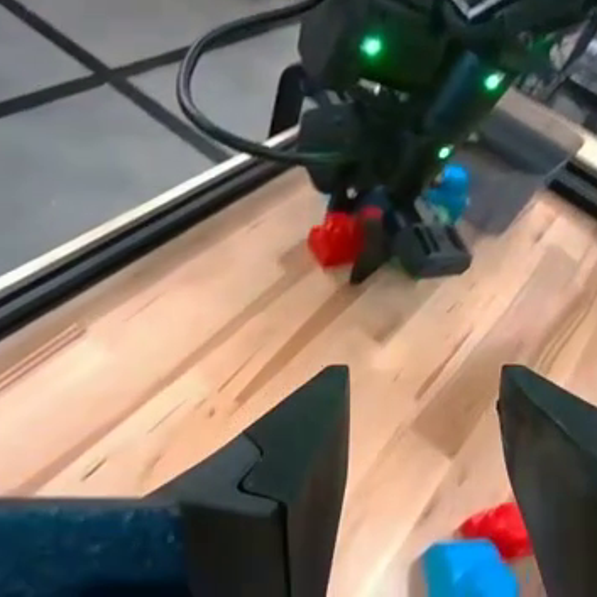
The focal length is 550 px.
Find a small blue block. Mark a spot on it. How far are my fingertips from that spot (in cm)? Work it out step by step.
Where the fingertips would meet: at (431, 393), depth ≈ 11.0 cm
Small blue block: at (465, 570), depth ≈ 29.8 cm
Forward = object depth - fingertip depth = 29.8 - 11.0 = 18.8 cm
Right of the fingertips ≈ 3.6 cm
Down from the fingertips ≈ 13.0 cm
Straight-line distance = sqrt(forward^2 + right^2 + down^2) = sqrt(18.8^2 + 3.6^2 + 13.0^2) = 23.1 cm
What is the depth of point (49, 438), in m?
0.317
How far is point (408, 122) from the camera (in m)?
0.366
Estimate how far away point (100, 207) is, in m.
1.554
